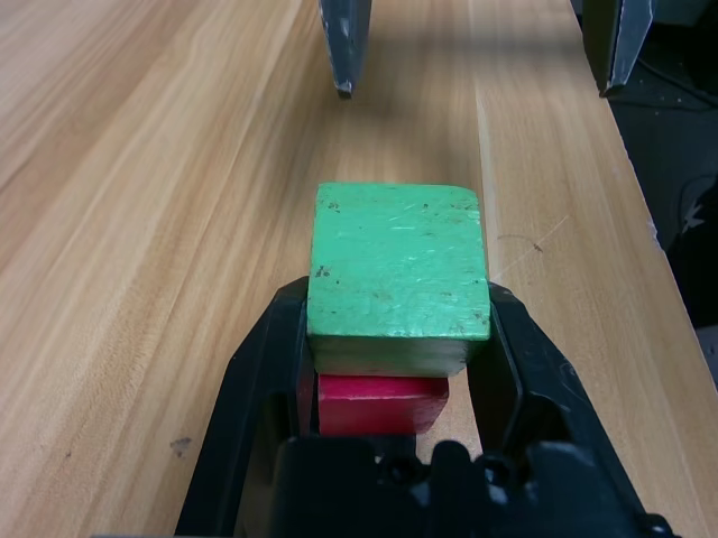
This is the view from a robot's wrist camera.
How wide should I open the fingers to get around the green cube near (399,307), in centimetres?
Answer: 3.7
